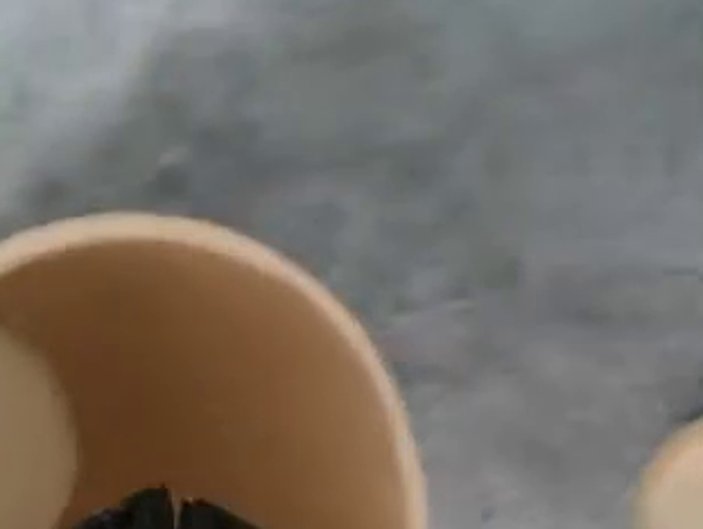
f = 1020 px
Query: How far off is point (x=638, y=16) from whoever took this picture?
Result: 0.148m.
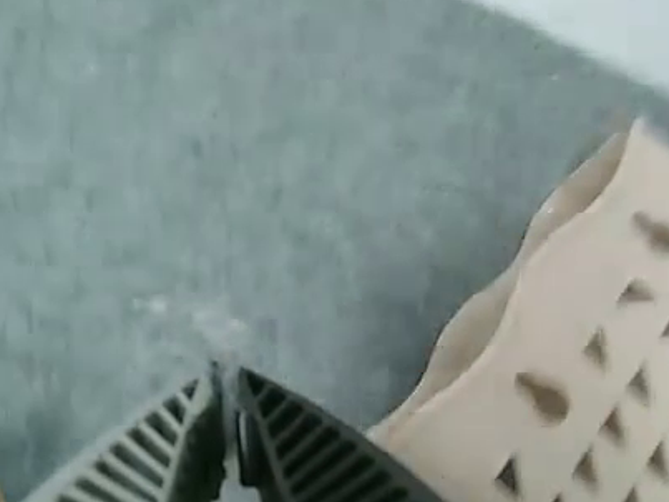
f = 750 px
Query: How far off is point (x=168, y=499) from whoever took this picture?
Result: 0.095m.
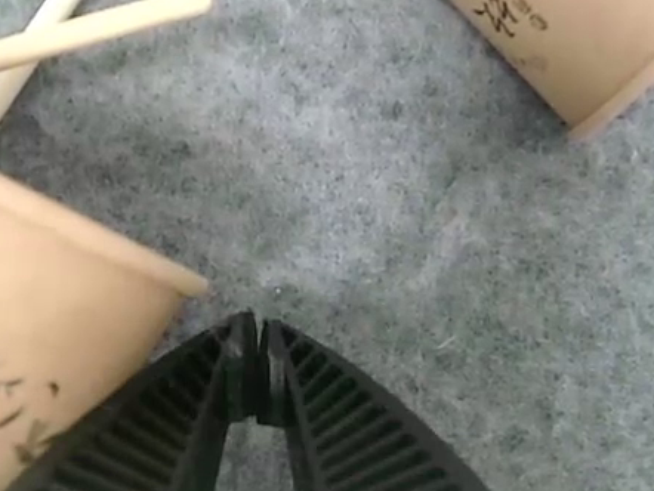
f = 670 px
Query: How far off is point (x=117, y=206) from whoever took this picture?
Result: 0.142m.
